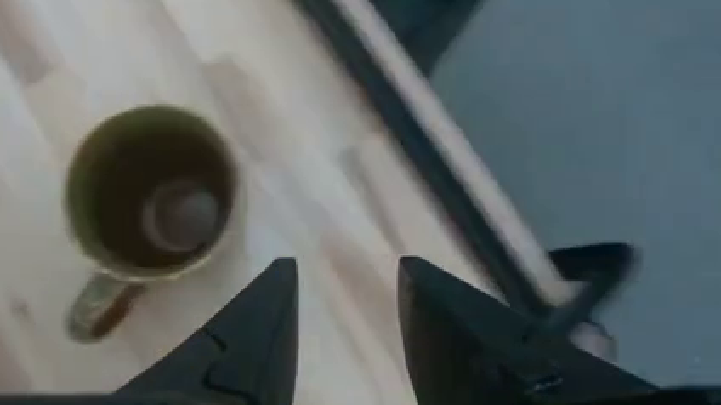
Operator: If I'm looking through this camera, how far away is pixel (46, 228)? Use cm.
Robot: Somewhere near 38.3 centimeters.
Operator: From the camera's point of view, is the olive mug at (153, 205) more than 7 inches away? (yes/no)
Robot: yes
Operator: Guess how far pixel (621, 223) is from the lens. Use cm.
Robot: It's 141.2 centimeters away.
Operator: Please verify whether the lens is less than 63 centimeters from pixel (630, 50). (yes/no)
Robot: no
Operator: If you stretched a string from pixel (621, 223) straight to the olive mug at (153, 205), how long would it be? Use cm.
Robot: That's roughly 127.9 centimeters.
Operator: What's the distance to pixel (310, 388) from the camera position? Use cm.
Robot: Looks like 39.6 centimeters.
